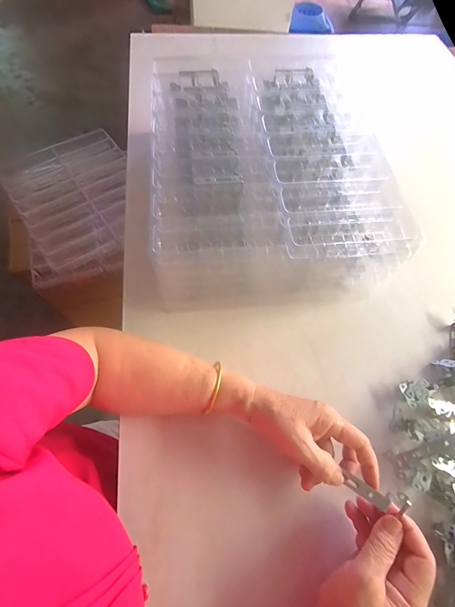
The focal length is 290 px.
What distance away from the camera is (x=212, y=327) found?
1.428 feet

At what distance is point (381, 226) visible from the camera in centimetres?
41.1

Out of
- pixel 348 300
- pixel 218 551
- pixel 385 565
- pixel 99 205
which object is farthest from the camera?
pixel 99 205

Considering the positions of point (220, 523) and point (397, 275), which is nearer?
point (220, 523)

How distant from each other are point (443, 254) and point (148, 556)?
61.6 centimetres

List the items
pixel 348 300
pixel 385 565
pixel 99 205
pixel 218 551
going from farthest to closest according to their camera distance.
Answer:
pixel 99 205 > pixel 348 300 > pixel 218 551 > pixel 385 565

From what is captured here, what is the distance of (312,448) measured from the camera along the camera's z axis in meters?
0.29

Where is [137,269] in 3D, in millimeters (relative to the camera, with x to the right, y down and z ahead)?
(-149, -57, 481)

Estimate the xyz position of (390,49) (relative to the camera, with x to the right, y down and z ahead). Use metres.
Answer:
(0.505, -0.786, 0.903)

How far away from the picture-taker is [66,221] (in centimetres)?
80.4

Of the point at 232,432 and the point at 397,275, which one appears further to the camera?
the point at 397,275

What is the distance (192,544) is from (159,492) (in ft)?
0.21

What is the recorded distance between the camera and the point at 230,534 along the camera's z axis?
0.34 meters

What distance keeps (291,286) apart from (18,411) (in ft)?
1.16

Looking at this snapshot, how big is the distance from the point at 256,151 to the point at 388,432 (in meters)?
0.45

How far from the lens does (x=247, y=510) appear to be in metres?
0.34

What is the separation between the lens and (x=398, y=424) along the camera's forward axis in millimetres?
398

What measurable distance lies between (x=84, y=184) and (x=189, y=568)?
918mm

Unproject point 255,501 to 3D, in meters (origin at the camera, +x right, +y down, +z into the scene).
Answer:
(0.034, 0.235, 0.346)

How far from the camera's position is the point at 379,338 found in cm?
45.1

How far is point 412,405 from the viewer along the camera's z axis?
388 mm

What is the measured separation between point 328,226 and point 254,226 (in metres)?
0.10

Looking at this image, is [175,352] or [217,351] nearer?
[175,352]
